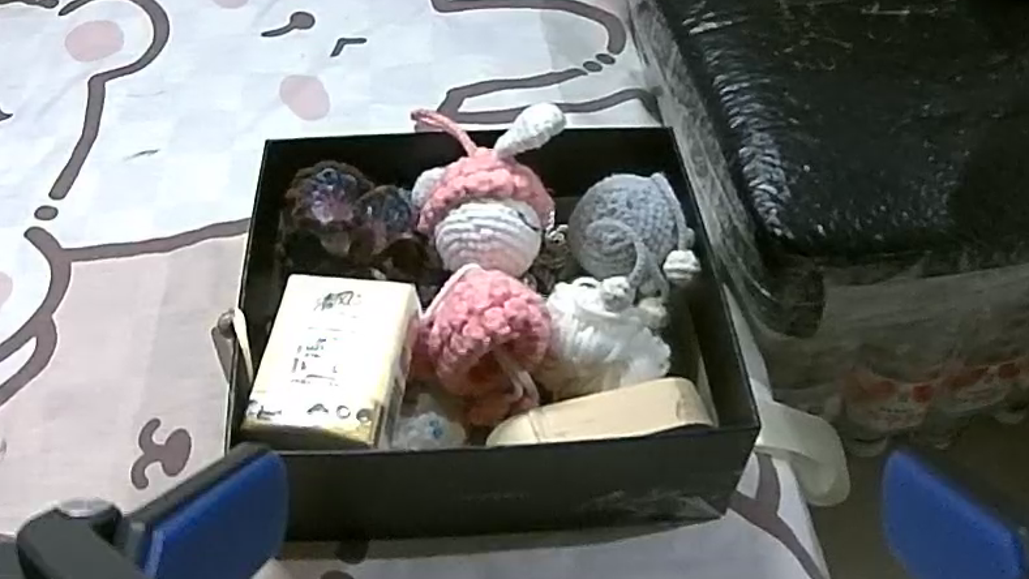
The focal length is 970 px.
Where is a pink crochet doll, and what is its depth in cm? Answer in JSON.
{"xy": [483, 211], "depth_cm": 39.3}
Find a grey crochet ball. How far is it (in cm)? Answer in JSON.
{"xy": [633, 224], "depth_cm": 40.8}
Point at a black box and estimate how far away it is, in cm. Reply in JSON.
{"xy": [496, 492], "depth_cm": 35.0}
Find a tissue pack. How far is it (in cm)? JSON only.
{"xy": [333, 361], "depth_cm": 34.8}
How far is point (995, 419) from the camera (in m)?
0.58
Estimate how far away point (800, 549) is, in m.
0.39
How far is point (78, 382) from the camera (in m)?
0.41
